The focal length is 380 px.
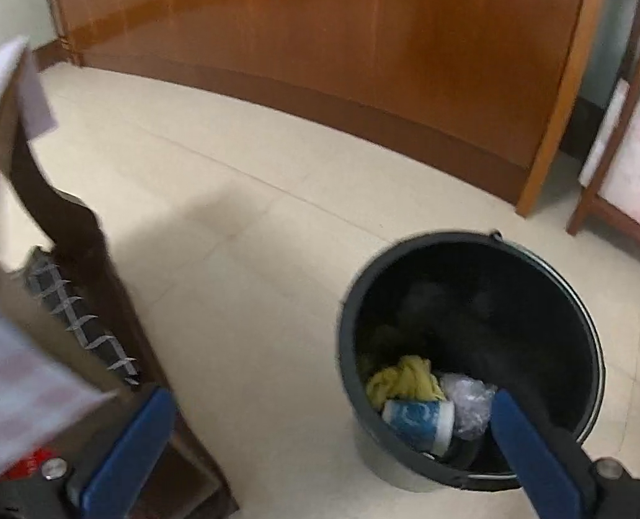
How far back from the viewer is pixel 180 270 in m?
0.659

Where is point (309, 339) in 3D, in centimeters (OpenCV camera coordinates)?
(-1.6, 12.0, 56.4)

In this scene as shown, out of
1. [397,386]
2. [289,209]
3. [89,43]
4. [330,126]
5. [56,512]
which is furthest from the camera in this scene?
[89,43]

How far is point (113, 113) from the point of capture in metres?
1.147

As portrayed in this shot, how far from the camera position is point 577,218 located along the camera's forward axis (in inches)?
26.55

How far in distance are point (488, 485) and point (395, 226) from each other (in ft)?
1.825

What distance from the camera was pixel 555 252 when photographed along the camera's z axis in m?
0.673

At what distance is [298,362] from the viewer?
0.538 meters

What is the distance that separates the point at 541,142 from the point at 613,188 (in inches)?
7.67

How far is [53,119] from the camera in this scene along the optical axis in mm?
457

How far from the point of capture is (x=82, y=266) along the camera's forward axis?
0.553 m

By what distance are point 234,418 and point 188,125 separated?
0.862 meters

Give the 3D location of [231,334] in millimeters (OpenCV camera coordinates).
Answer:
(-139, 115, 572)

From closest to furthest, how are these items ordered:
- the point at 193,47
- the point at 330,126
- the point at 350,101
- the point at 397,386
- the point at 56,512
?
the point at 56,512
the point at 397,386
the point at 350,101
the point at 330,126
the point at 193,47

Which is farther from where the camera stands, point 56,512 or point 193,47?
point 193,47

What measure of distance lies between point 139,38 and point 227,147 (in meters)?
0.812

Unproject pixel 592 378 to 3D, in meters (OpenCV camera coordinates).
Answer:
(0.230, 0.097, 0.248)

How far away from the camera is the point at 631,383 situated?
472 millimetres

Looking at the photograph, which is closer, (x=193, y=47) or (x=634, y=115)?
(x=634, y=115)

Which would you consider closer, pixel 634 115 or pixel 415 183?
pixel 634 115

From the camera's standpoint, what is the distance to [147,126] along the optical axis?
3.426ft

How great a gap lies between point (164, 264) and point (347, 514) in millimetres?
528

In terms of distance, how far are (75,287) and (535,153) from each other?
2.833ft
